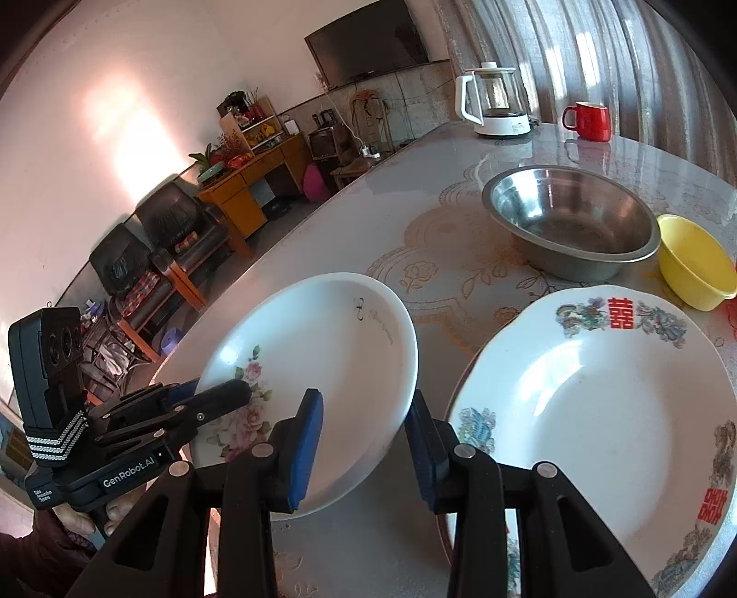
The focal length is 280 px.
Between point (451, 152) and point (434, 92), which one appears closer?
point (451, 152)

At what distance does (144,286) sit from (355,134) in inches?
88.50

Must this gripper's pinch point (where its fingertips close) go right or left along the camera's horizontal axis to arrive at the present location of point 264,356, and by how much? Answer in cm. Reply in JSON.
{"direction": "left", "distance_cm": 6.5}

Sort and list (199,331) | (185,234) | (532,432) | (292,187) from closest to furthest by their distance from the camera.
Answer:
(532,432) < (199,331) < (185,234) < (292,187)

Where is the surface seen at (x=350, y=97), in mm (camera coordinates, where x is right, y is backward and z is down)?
(-84, -1799, -1862)

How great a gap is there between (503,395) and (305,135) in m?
3.06

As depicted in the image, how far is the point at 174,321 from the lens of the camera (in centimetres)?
225.4

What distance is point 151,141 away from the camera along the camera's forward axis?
181.1cm

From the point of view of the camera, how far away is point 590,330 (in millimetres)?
133

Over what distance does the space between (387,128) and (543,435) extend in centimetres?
233.9

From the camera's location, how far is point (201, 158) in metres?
2.07

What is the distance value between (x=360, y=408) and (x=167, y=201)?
2900mm

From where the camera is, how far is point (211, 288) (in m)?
2.32

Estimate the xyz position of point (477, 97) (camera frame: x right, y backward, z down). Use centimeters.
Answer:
(24.3, -41.0, -46.8)

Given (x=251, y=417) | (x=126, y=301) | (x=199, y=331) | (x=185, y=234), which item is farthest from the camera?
(x=185, y=234)

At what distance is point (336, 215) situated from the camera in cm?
41.9

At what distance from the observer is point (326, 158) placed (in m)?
2.29

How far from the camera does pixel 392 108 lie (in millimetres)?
1721

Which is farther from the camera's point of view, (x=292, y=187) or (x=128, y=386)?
(x=292, y=187)

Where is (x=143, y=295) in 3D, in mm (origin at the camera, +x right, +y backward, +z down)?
(-1849, -1882, -228)

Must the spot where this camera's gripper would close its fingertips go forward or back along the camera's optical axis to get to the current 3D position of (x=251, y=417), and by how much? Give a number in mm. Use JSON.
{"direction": "forward", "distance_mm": 25}

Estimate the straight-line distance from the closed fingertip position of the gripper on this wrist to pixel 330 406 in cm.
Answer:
2.6

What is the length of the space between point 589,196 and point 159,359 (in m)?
2.78

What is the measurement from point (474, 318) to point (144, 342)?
265.2 centimetres

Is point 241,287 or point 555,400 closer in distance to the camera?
point 555,400

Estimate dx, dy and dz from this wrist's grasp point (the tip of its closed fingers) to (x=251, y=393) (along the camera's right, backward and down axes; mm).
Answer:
(-70, -36, 8)

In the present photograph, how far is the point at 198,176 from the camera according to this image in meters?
2.16
